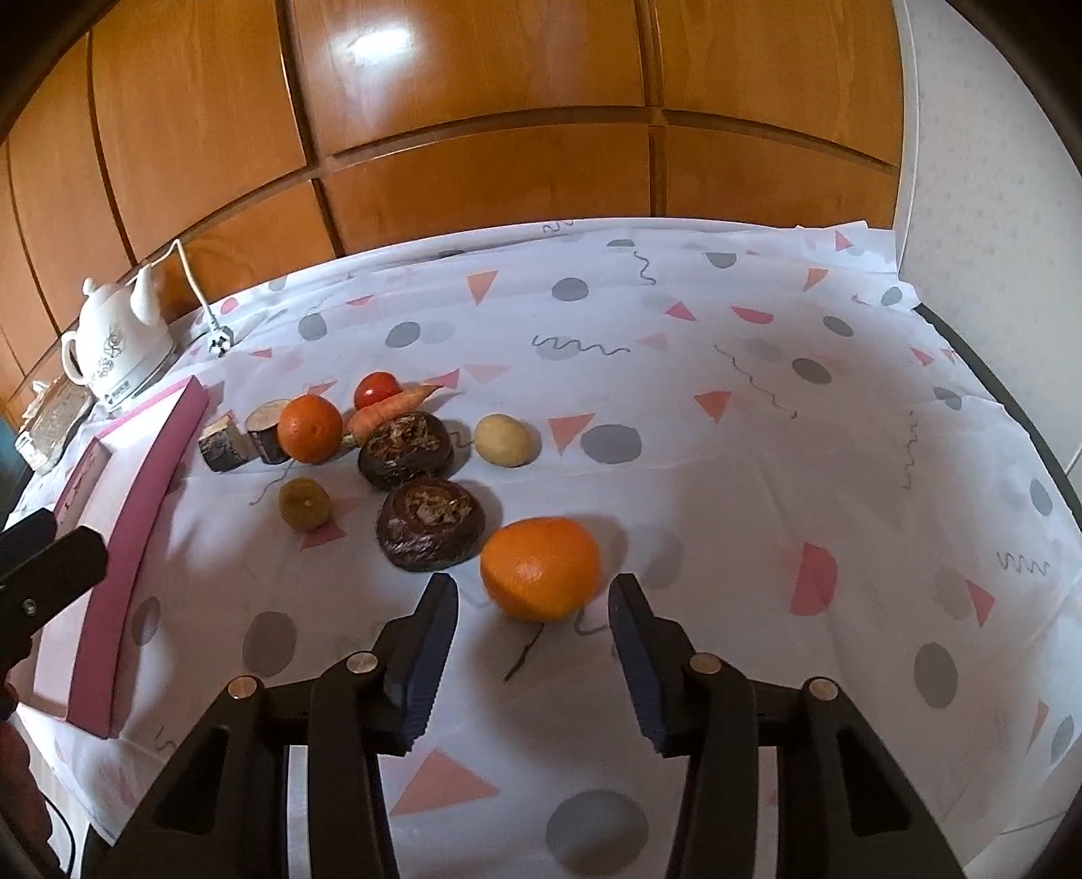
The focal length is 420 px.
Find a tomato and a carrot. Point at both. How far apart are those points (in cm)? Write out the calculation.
Tomato: at (377, 386), depth: about 22.7 cm
Carrot: at (366, 419), depth: about 21.3 cm
Difference in the image plane: about 2.1 cm
Depth difference = 22.7 - 21.3 = 1.4 cm
Distance = sqrt(difference in the image plane^2 + depth difference^2) = sqrt(2.1^2 + 1.4^2) = 2.5 cm
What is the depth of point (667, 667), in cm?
7.4
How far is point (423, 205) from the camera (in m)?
0.389
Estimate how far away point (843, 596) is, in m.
0.127
